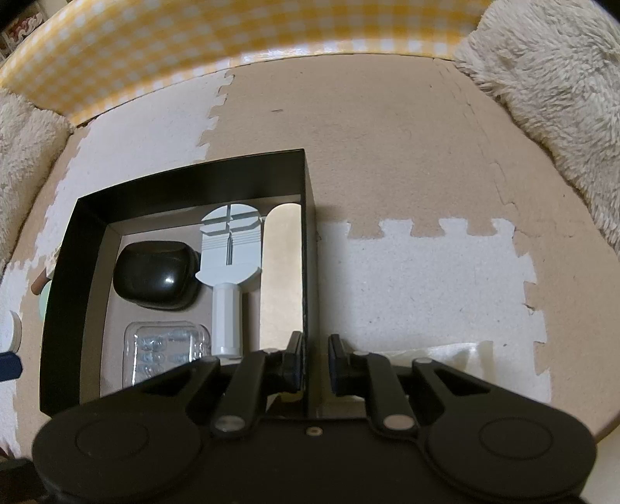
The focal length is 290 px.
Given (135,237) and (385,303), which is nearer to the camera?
(385,303)

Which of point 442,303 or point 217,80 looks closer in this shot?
point 442,303

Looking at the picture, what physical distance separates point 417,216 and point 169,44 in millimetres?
407

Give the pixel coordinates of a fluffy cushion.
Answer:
(550, 78)

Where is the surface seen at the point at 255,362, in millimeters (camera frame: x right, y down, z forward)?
(-19, 29, 84)

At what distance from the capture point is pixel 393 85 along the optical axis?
0.930 feet

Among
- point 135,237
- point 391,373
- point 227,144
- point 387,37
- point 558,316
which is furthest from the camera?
point 387,37

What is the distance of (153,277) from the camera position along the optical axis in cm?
18.8

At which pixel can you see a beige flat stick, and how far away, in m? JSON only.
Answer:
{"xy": [280, 271], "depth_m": 0.191}

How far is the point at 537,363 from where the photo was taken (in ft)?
0.529

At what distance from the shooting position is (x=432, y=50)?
30.0 cm

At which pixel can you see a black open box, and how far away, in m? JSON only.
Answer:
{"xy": [186, 174], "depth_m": 0.178}

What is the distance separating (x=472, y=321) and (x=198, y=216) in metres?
0.227

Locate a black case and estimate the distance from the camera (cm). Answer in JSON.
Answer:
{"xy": [154, 274], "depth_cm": 18.9}

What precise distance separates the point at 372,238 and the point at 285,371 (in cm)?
14.4

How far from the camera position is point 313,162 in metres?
0.246

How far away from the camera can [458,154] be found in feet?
0.771

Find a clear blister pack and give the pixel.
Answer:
(162, 349)

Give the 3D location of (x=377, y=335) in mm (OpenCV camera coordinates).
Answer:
(41, 44, 186)

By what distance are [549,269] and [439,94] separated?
9.06 inches

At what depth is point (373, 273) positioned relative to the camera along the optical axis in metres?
0.202

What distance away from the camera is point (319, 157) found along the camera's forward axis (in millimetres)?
248
